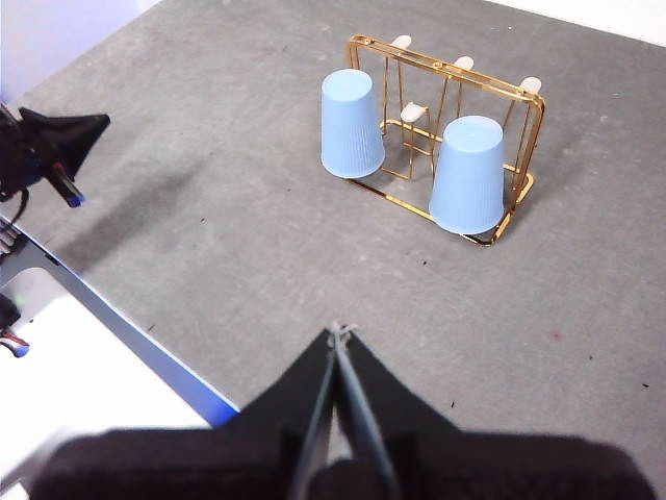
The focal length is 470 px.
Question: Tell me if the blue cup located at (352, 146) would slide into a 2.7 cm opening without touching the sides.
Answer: no

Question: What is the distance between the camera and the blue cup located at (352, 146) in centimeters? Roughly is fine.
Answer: 54

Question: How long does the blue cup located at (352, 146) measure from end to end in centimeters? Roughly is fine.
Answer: 12

